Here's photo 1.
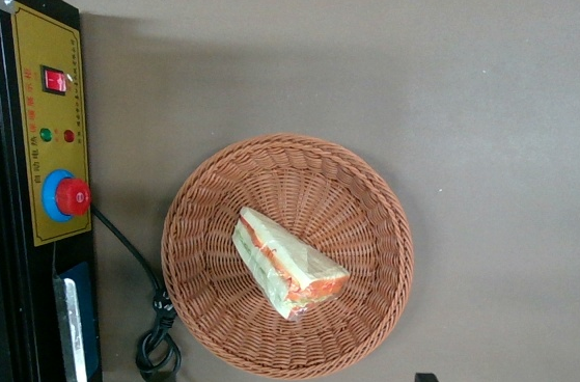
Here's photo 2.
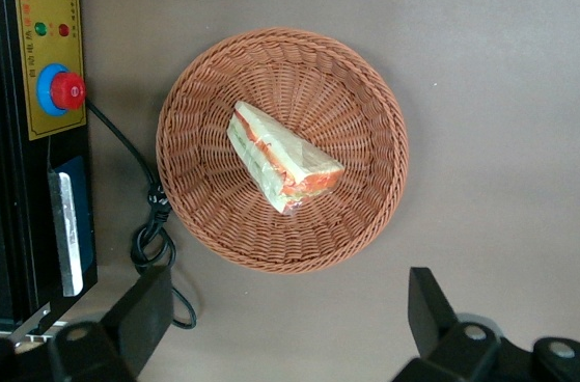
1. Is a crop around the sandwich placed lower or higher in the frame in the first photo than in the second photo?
lower
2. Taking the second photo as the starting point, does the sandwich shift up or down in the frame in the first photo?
down
